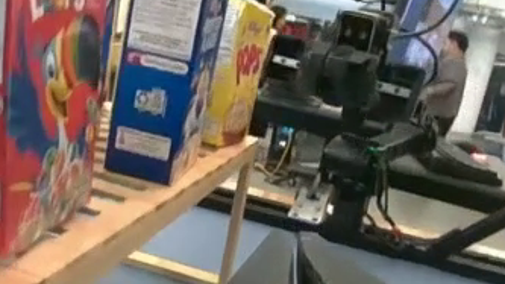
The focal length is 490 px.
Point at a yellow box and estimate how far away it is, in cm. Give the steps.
Position in the image: (243, 46)
Opposite edges: (223, 145), (253, 0)
Size in the image = sqrt((253 - 223)^2 + (145 - 0)^2) = 148 px
Physical size: about 12.1 cm
Distance from the camera = focal length * physical size / size in the image = 490 * 12.1 / 148 = 40.1 cm
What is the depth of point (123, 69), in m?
0.276
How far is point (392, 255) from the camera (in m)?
0.725
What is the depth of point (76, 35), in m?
0.190
